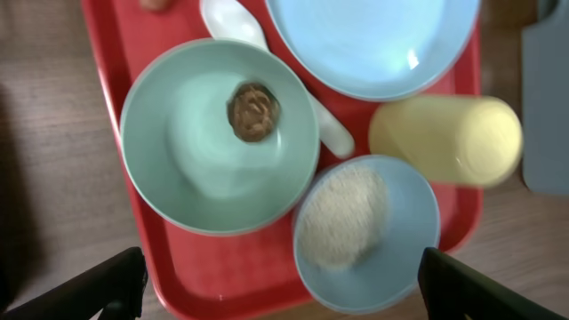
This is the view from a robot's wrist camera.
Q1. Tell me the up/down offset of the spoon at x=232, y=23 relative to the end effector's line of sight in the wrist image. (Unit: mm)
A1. up 70

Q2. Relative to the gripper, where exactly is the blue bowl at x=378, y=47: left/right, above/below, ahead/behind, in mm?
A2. right 78, up 51, forward 186

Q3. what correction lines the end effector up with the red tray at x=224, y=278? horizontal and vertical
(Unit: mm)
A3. left 50, down 121

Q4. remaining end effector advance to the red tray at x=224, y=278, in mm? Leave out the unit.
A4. 100

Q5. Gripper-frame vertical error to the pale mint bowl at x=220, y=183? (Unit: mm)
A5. down 42

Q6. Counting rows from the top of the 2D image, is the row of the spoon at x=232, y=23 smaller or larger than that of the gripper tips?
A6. smaller

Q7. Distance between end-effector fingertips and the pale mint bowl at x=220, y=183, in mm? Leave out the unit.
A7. 139

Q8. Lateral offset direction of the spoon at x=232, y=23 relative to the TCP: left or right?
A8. left

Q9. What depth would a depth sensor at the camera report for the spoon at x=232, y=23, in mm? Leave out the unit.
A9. 203

